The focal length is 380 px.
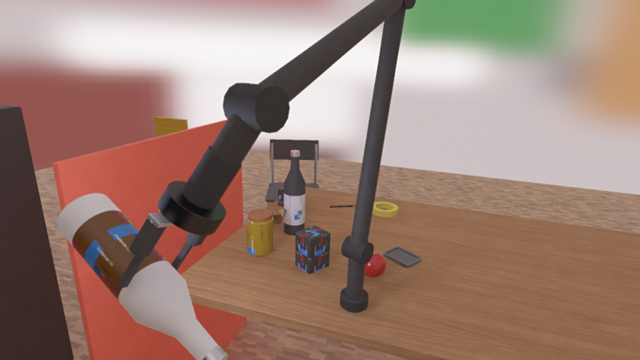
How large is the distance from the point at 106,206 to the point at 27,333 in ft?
5.432

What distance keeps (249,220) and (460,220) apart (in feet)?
2.831

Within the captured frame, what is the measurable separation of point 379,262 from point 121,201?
0.849 m

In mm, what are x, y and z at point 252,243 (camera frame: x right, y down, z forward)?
(-212, 201, 1177)

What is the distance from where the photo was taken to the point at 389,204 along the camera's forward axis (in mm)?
1598

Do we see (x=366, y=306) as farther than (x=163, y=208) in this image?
Yes

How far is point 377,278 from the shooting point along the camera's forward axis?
1.095 meters

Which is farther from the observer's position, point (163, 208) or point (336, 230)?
point (336, 230)

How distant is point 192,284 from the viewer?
1.034 metres

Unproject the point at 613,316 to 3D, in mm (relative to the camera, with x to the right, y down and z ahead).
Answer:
(752, 350, 960)

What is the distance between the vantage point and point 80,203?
523 millimetres

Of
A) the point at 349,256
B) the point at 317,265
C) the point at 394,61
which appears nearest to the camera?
the point at 394,61

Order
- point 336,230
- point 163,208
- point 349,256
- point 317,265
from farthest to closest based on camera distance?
point 336,230 → point 317,265 → point 349,256 → point 163,208

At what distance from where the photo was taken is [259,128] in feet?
1.411

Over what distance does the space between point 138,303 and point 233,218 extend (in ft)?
4.896

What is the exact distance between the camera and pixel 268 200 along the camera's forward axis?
292.7 cm

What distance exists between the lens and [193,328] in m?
0.472

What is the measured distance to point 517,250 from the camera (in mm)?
1288

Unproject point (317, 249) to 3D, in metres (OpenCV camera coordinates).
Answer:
(-0.007, 0.204, 1.096)

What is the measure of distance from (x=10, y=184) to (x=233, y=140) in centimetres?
160.0

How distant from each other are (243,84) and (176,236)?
4.014 ft

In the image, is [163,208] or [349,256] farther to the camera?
[349,256]

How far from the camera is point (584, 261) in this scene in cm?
122.7
